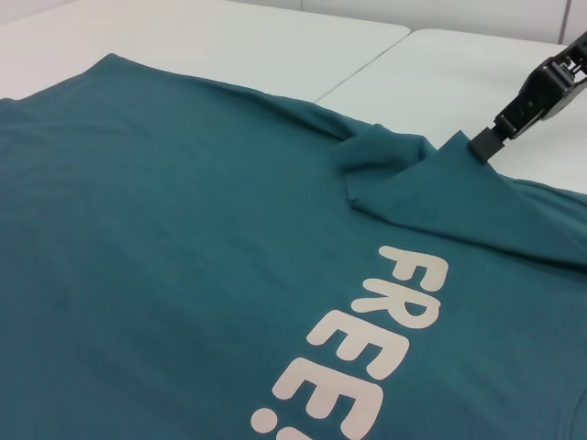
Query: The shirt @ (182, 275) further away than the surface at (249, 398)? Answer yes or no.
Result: Yes.
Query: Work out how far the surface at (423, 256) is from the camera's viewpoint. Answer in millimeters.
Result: 372 millimeters.
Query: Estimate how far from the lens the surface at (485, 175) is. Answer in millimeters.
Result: 412 millimeters.
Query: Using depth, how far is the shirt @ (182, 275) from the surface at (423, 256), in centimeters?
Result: 15.9 centimeters.
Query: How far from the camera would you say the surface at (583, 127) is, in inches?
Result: 19.9 inches.
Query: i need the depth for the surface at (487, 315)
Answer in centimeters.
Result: 32.7 centimeters.
